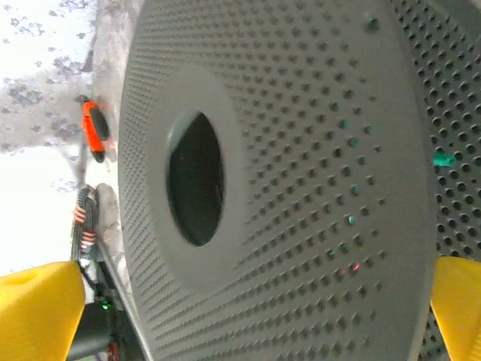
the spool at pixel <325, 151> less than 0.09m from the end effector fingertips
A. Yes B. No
A
